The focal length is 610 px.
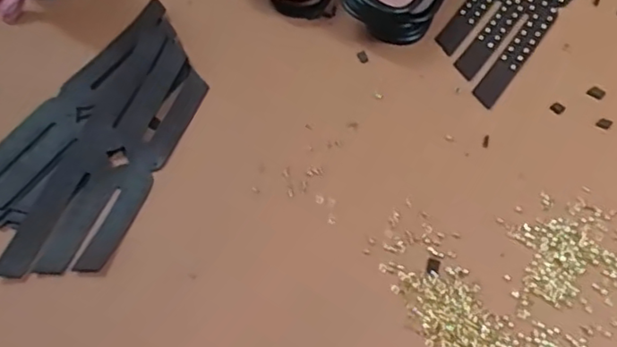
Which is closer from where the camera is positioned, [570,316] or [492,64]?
[570,316]

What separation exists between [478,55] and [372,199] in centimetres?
15.1

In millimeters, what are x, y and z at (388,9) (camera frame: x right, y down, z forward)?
(59, -121, 450)

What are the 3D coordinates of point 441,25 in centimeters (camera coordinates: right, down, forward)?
(10.7, -11.9, 49.3)

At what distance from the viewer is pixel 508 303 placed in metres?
0.392

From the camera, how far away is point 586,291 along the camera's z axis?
0.392 metres

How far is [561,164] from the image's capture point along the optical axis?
0.435 meters

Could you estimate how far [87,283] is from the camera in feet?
1.372

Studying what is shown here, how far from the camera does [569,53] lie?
476 millimetres

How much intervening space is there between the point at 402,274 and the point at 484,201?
8.0 cm

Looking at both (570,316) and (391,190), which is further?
(391,190)

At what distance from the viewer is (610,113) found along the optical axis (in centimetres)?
45.2

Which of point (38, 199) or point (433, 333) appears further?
point (38, 199)

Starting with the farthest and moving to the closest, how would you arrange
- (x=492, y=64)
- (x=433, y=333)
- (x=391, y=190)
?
1. (x=492, y=64)
2. (x=391, y=190)
3. (x=433, y=333)

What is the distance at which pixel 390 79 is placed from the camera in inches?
18.54

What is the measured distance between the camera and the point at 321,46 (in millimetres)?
486

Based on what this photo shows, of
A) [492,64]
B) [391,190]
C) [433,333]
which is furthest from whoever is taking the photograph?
[492,64]

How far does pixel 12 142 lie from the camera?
45.1 centimetres

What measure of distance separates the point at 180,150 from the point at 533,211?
254mm

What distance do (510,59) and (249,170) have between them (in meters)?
0.220

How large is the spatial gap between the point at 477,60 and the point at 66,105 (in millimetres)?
316

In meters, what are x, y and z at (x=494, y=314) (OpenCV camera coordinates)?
(0.118, 0.089, 0.389)

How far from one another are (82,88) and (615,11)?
1.397ft
